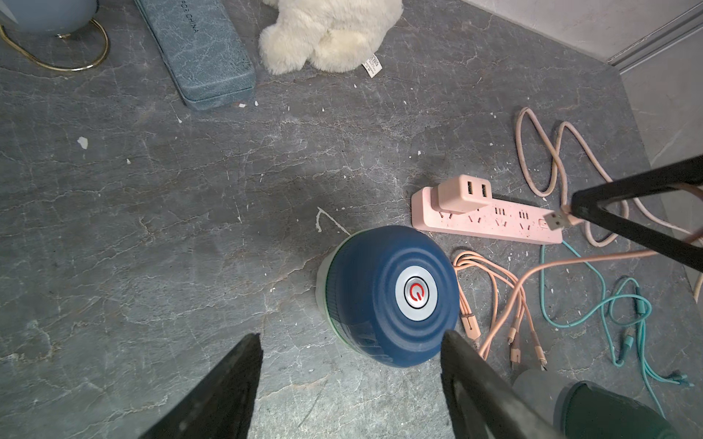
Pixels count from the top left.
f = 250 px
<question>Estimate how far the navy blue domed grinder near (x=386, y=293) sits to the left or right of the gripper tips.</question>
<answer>It comes to 2.1 centimeters to the right.</answer>
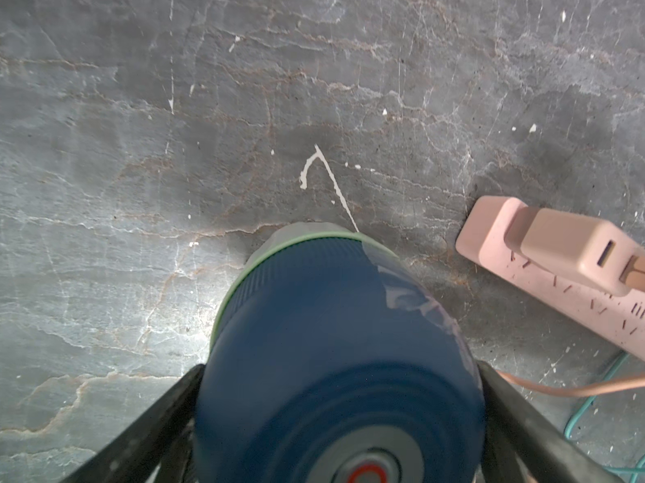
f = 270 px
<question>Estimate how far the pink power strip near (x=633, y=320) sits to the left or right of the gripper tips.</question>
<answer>It comes to 22.5 centimeters to the right.</answer>
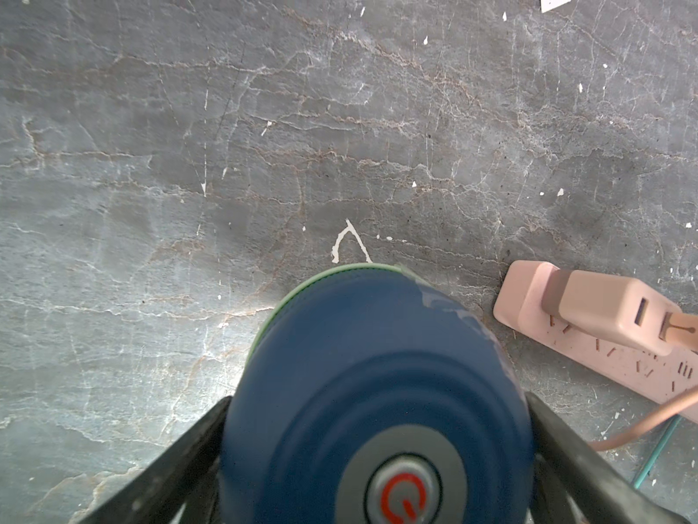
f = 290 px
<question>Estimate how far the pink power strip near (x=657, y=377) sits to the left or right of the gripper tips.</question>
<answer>It comes to 20.0 centimeters to the right.</answer>
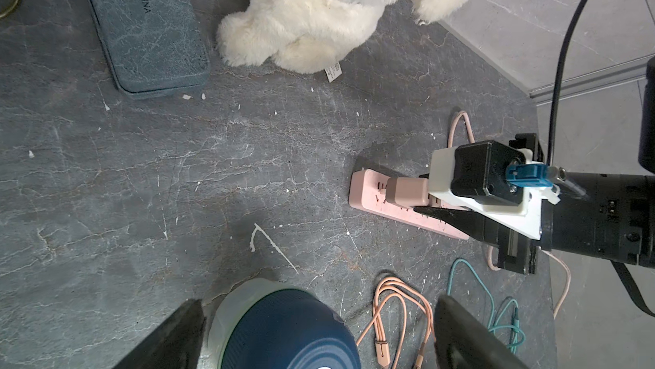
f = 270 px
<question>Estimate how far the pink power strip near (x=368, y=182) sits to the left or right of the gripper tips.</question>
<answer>It comes to 5.9 centimeters to the right.</answer>
